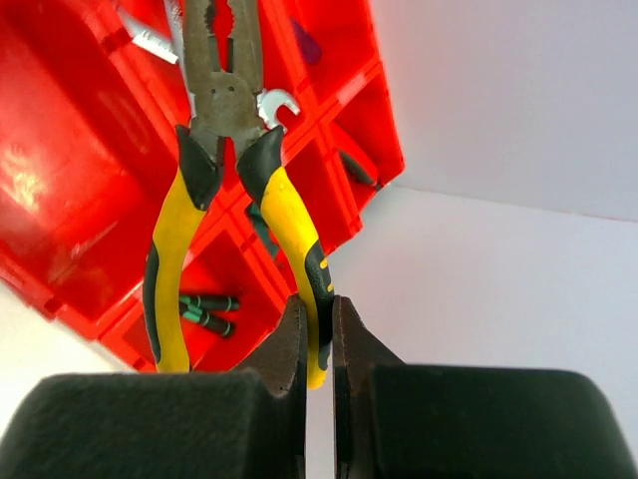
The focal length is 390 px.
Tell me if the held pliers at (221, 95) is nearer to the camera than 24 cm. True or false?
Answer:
True.
